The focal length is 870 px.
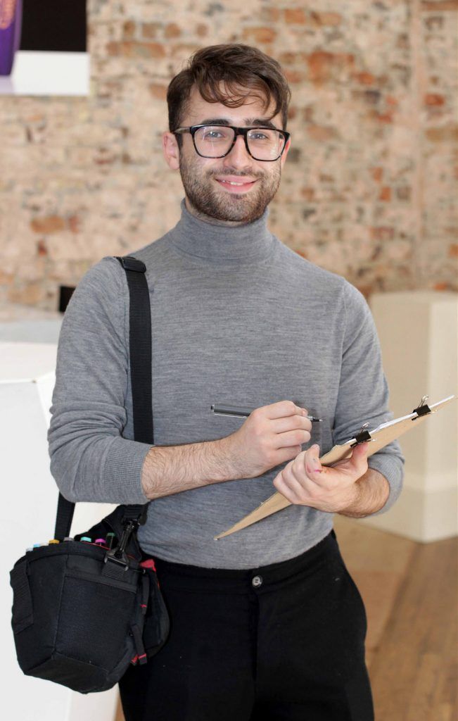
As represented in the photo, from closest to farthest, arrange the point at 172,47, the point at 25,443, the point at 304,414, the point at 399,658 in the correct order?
the point at 304,414
the point at 25,443
the point at 399,658
the point at 172,47

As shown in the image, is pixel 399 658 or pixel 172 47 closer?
pixel 399 658

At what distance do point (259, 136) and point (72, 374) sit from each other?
21.1 inches

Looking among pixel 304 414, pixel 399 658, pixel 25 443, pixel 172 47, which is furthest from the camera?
pixel 172 47

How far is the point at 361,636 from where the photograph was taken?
1597 millimetres

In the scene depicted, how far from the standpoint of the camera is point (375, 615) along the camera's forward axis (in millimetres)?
3627

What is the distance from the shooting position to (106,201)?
15.0 feet

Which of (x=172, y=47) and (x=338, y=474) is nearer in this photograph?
(x=338, y=474)

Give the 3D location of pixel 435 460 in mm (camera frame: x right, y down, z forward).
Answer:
(1067, 519, 4488)

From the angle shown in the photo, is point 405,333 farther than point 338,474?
Yes

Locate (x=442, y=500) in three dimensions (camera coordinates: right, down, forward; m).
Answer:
(1.10, 0.72, 4.48)

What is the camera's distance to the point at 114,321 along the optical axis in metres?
1.44

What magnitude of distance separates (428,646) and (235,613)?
2176 millimetres

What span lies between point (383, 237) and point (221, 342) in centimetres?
377

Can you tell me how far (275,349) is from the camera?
1.51 m

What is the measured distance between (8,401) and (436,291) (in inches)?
143

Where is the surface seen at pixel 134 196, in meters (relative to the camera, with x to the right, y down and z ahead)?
(-0.50, -0.87, 4.59)

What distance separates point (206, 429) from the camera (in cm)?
148

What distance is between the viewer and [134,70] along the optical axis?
4.52 m

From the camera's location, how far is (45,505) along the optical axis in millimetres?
1813

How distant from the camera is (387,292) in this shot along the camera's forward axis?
515 centimetres

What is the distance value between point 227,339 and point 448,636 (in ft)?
7.98

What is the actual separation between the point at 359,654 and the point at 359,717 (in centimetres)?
11
